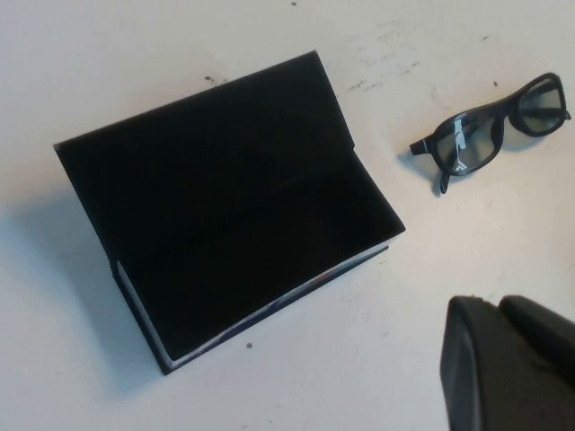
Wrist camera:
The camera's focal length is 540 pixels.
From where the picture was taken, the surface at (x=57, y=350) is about 31 cm away.
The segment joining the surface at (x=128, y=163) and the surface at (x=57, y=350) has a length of 11 cm.
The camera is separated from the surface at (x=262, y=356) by 33 cm.
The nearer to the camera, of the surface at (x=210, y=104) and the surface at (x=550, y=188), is the surface at (x=210, y=104).
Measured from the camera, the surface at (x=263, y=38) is 43 cm away.
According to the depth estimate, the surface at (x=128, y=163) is 30 cm from the camera.
